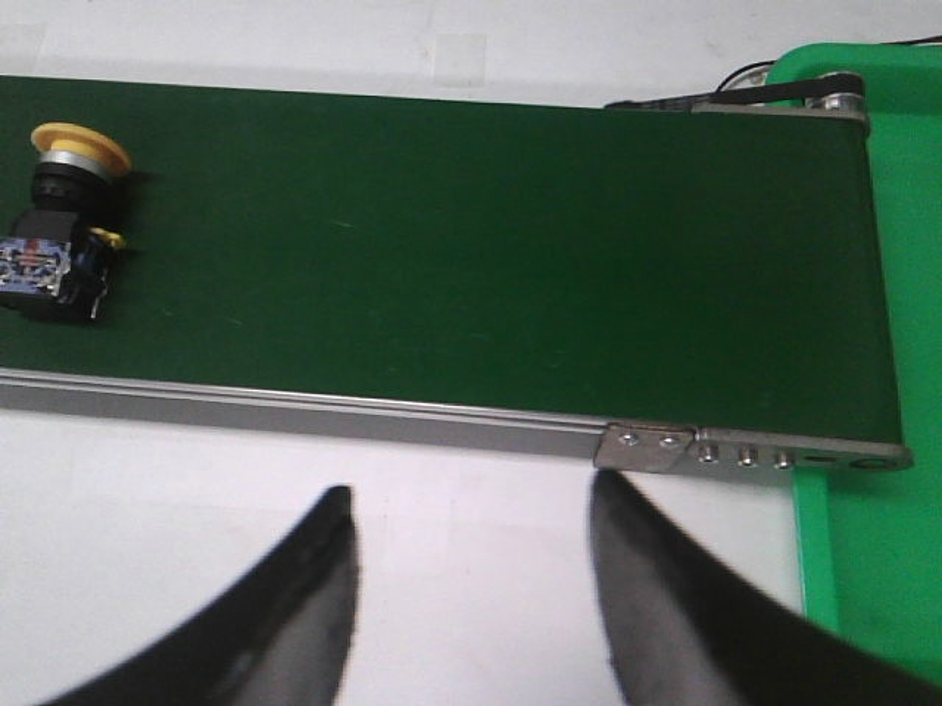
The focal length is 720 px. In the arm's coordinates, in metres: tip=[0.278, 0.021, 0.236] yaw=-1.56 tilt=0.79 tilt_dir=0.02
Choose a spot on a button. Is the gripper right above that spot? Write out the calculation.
Button: pixel (59, 222)
Where the gripper would land: (489, 621)
Offset right in the picture ≈ -0.169 m
Offset up in the picture ≈ 0.147 m
Picture right, in the arm's axes = (cos(yaw), sin(yaw)) = (cos(-1.56), sin(-1.56)) = (0.011, -1.000)
Picture up, in the arm's axes = (-sin(yaw), cos(yaw)) = (1.000, 0.011)
Move = offset right * picture right + offset up * picture up = -0.169 * (0.011, -1.000) + 0.147 * (1.000, 0.011) = (0.145, 0.171) m
Goal = tip + move = (0.278, 0.021) + (0.145, 0.171) = (0.423, 0.192) m
Length of the move = sqrt(0.145^2 + 0.171^2) = 0.224 m
Lined up (within 0.02 m)? 0.224 >= 0.02, so no
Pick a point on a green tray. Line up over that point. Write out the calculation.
Green tray: pixel (861, 531)
Where the gripper would land: (489, 621)
Offset right in the picture ≈ 0.167 m
Offset up in the picture ≈ 0.035 m
Picture right, in the arm's axes = (cos(yaw), sin(yaw)) = (cos(-1.56), sin(-1.56)) = (0.011, -1.000)
Picture up, in the arm's axes = (-sin(yaw), cos(yaw)) = (1.000, 0.011)
Move = offset right * picture right + offset up * picture up = 0.167 * (0.011, -1.000) + 0.035 * (1.000, 0.011) = (0.037, -0.167) m
Goal = tip + move = (0.278, 0.021) + (0.037, -0.167) = (0.315, -0.146) m
Length of the move = sqrt(0.037^2 + (-0.167)^2) = 0.171 m
Lined up before the move (within 0.02 m)? 0.171 >= 0.02, so no
